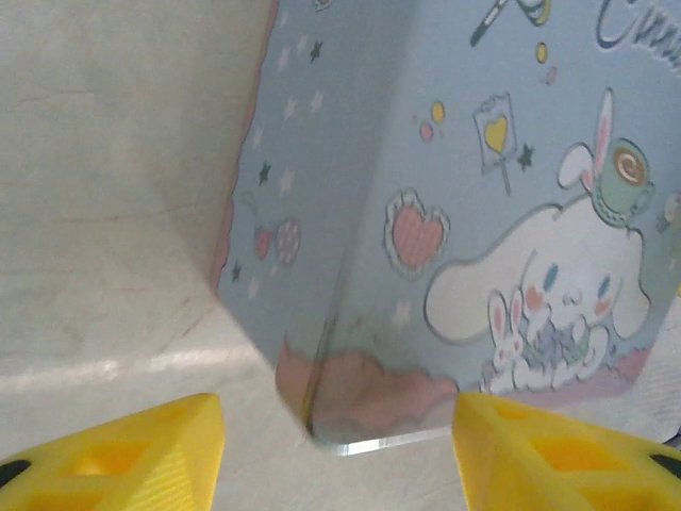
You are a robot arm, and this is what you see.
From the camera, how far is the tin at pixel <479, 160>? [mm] 92 mm.
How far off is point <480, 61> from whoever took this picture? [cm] 8.4 cm.
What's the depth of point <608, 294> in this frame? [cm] 13.9 cm.
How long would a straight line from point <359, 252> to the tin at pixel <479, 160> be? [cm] 3.5 cm.
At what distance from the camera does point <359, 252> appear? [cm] 8.2 cm.
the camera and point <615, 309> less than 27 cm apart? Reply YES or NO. YES.
